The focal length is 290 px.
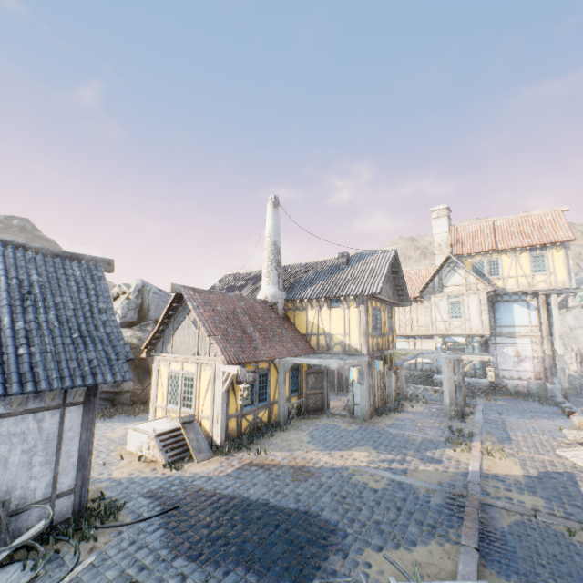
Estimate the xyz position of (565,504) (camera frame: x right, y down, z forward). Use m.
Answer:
(6.55, 5.09, 6.98)

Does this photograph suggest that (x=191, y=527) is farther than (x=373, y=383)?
No

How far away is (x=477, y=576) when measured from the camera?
192 inches

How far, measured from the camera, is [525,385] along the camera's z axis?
1933cm

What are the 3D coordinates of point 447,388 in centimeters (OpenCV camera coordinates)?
(772, 479, 1441)

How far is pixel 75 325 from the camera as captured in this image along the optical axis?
650 cm

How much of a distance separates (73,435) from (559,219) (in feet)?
92.2

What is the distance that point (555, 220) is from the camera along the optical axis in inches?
795

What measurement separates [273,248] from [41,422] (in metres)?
12.7

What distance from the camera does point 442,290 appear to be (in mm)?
22281

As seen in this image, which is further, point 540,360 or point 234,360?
point 540,360

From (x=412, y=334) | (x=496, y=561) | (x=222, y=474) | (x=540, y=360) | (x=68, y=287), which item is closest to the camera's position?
(x=496, y=561)

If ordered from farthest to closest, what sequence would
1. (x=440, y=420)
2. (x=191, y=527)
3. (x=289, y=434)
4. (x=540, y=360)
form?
1. (x=540, y=360)
2. (x=440, y=420)
3. (x=289, y=434)
4. (x=191, y=527)

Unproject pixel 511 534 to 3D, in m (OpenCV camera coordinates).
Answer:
(4.50, 4.96, 5.96)

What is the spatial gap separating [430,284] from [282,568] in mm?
21669

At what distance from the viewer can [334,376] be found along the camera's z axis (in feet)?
68.2

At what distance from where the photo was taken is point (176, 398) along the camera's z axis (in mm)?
11469

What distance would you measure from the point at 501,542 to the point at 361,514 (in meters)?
2.69

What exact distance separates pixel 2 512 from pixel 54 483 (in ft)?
3.88

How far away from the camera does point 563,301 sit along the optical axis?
1905 inches

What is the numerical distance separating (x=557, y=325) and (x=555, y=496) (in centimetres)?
1595

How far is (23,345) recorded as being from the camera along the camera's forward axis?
18.0ft

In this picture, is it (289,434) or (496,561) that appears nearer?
(496,561)
